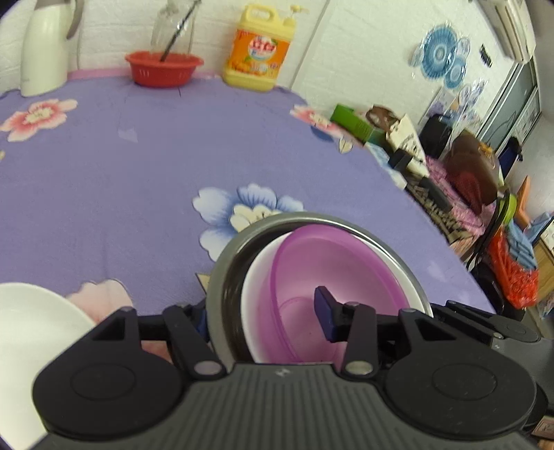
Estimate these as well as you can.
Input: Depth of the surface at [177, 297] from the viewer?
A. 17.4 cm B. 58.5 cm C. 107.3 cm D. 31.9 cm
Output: A. 17.4 cm
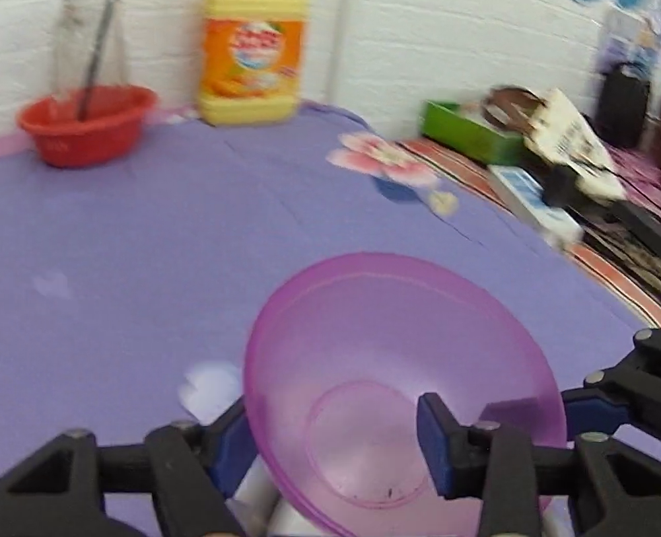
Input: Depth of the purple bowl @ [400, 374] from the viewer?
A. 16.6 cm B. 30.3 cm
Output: A. 16.6 cm
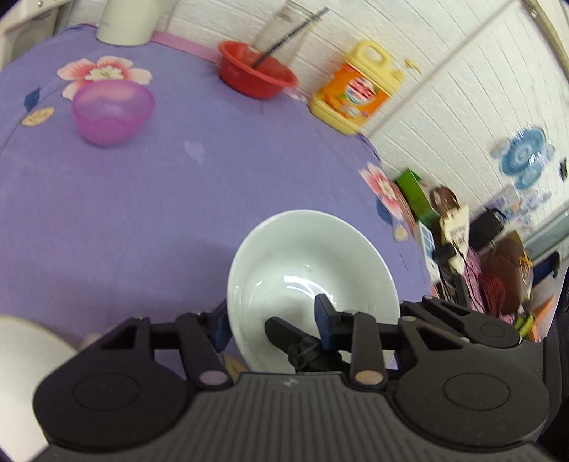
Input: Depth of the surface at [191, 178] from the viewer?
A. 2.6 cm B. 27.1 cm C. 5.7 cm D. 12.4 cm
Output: B. 27.1 cm
